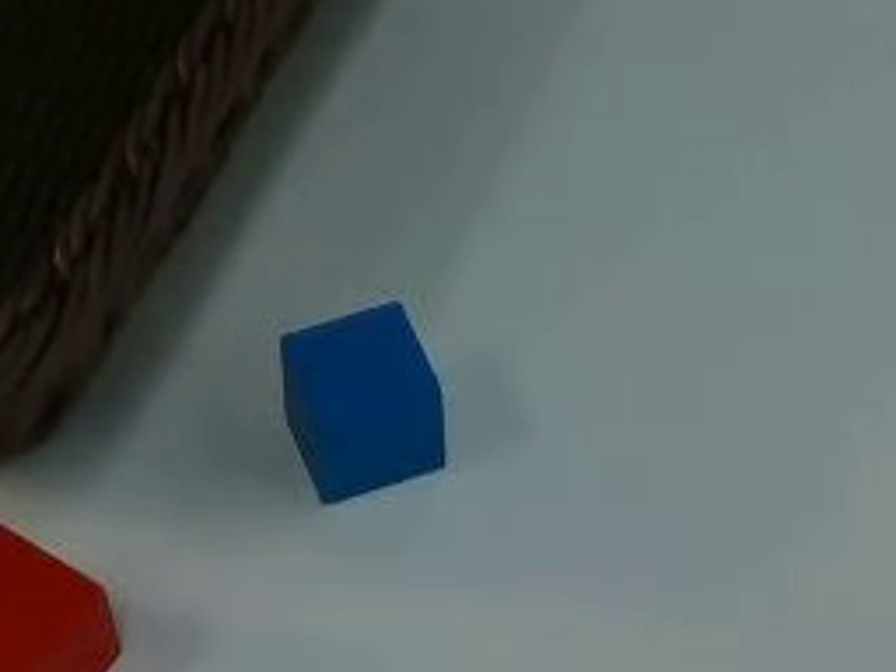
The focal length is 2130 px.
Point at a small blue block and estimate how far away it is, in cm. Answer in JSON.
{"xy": [362, 404], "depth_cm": 46.2}
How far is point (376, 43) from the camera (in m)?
0.579
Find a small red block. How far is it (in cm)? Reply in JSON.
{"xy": [12, 635], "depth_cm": 43.0}
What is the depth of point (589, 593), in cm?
46.2
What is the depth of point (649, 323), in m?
0.511
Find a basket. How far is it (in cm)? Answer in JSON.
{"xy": [232, 117], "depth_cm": 51.5}
